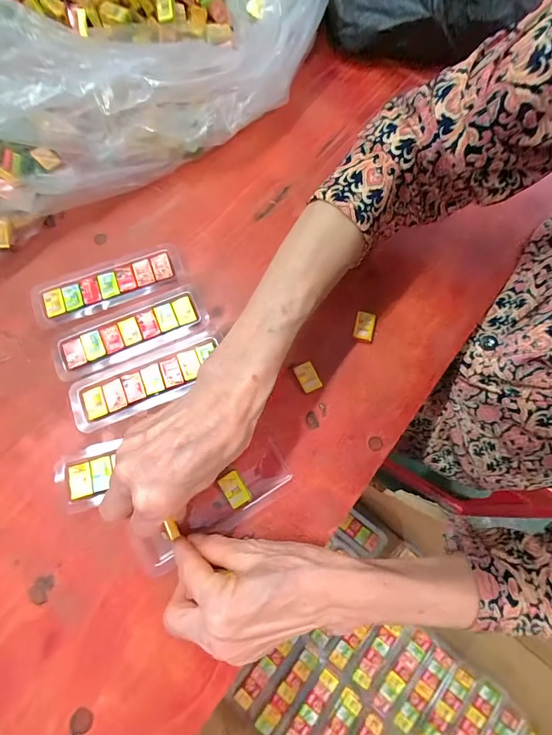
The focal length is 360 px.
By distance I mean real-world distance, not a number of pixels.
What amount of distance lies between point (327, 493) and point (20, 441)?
10.36 inches

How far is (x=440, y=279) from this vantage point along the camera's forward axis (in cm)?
34.7

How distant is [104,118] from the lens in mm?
321

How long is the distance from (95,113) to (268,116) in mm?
178

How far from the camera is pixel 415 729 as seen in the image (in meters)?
0.523

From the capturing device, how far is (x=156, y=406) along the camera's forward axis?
305 mm

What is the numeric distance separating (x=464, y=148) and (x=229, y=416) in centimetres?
22.2

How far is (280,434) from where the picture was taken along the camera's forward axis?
30.7 cm

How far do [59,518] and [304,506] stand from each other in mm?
198

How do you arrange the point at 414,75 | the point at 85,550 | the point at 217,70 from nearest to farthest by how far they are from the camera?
the point at 85,550, the point at 217,70, the point at 414,75

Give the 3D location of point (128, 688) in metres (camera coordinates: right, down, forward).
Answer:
(-0.106, 0.232, 0.262)

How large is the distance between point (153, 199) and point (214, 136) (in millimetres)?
87

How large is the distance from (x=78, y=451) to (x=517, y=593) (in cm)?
34.4

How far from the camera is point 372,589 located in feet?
0.754

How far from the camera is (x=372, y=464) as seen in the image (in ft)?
0.989

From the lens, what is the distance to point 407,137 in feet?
0.772

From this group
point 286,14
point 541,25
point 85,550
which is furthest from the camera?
point 286,14

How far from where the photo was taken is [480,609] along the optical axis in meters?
0.247

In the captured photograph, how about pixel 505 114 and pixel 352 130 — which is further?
pixel 352 130

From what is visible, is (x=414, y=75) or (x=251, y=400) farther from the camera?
(x=414, y=75)

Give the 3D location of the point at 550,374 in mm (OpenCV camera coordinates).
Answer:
(238, 6, 314)

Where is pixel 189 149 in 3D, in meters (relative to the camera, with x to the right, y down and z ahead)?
(-0.089, -0.225, 0.372)
